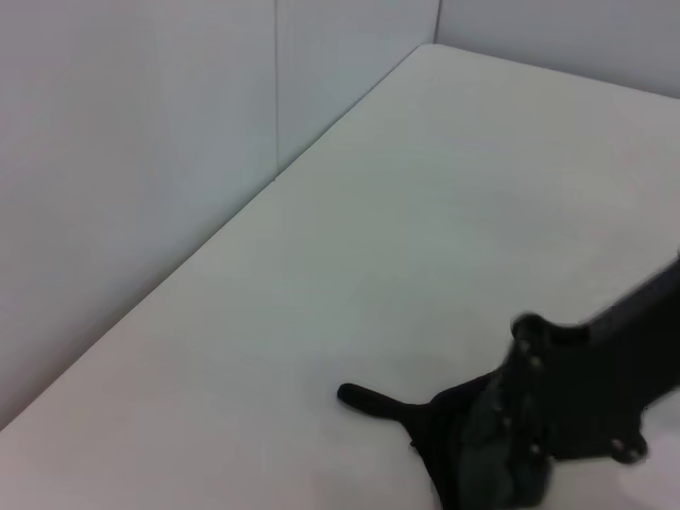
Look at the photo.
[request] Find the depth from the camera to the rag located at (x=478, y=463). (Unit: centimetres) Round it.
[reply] 36 cm
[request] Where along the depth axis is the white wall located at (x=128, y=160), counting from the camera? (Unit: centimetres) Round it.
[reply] 42 cm
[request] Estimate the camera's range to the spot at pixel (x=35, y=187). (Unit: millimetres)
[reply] 364 mm
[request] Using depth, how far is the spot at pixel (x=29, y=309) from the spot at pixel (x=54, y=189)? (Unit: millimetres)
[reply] 77 mm
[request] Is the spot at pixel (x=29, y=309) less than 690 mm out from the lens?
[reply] yes
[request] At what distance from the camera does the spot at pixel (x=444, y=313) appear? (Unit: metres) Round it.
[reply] 0.48 m
